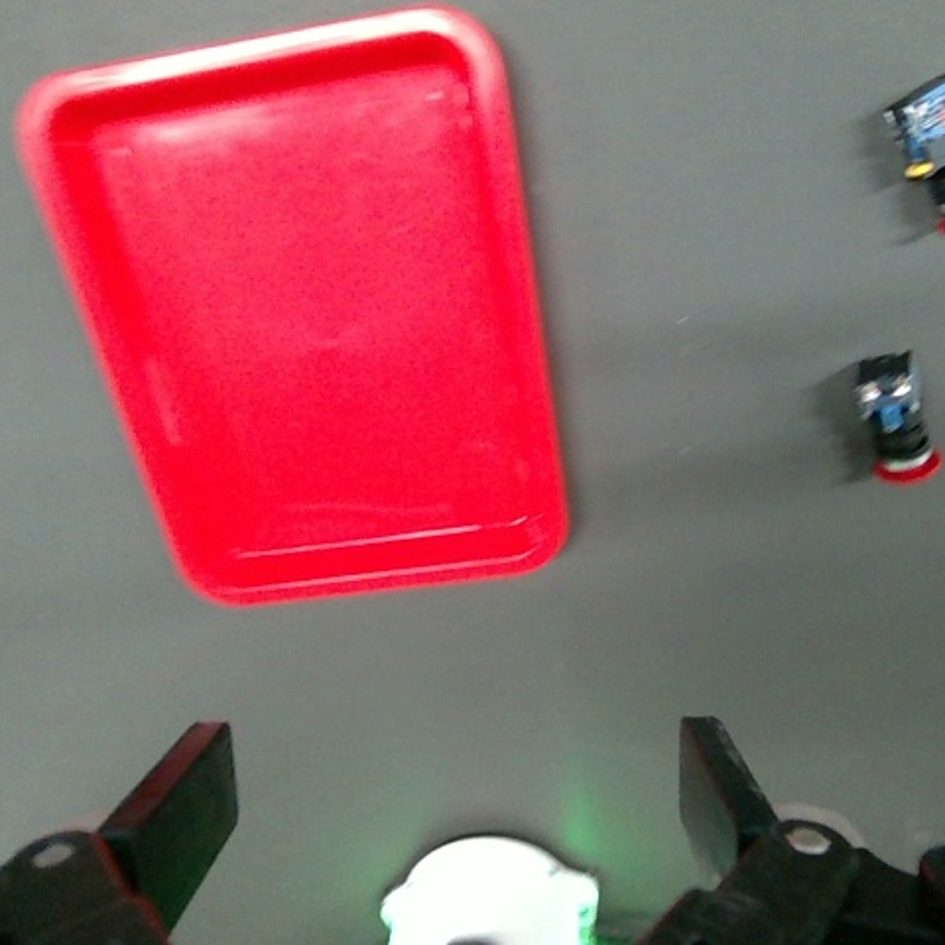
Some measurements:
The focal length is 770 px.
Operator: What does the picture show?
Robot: A robot gripper's view of a grey surface with an empty red tray on the left and small dark electronic-looking parts on the right.
Operator: Where along the depth axis is the tray @ (306, 294), counting from the camera (centimeters)? No need to be exact.
Robot: 47 centimetres
Operator: Quick check: width of the tray @ (306, 294) (centimeters)? No need to be exact.
Robot: 27 centimetres
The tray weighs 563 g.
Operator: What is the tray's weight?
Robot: 563 g
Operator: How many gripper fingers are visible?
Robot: Two
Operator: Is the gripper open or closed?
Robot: Open
